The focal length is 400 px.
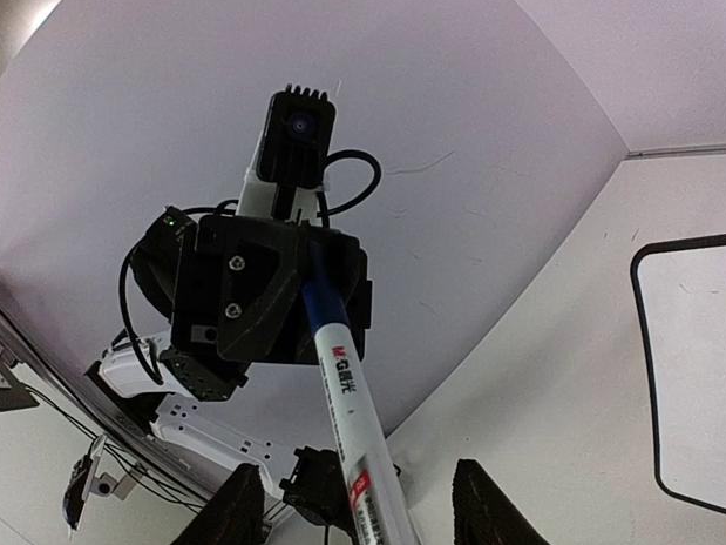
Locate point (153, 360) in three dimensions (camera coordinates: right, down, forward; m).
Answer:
(-0.205, 0.085, 0.353)

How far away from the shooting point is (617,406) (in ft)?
1.177

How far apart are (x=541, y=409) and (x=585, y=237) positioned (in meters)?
0.326

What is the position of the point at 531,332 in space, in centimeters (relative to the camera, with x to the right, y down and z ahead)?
(25.5, 9.1, 57.0)

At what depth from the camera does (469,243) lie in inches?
25.90

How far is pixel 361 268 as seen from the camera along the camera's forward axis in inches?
5.56

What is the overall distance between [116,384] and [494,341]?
559 mm

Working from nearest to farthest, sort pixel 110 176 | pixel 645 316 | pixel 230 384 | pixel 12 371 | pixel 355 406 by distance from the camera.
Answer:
pixel 355 406
pixel 645 316
pixel 230 384
pixel 110 176
pixel 12 371

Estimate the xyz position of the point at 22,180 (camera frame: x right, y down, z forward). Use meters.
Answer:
(-0.588, -0.162, 0.515)

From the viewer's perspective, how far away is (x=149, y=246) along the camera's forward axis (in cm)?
25.7

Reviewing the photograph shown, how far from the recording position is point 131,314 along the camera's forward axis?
57.6 cm

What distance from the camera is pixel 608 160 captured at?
26.77 inches

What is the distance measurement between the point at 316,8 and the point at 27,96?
53.1 centimetres

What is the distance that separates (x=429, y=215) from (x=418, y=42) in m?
0.293

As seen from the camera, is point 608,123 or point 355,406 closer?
point 355,406

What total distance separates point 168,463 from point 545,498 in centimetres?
61.6

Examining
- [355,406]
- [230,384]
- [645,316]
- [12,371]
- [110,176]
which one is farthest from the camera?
[12,371]

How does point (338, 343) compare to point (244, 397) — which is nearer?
point (338, 343)

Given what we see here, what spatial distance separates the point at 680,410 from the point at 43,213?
2.784ft

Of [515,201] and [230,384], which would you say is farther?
[515,201]

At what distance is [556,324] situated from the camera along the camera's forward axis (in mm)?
538

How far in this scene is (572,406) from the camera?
0.411 m

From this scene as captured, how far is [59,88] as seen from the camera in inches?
19.81
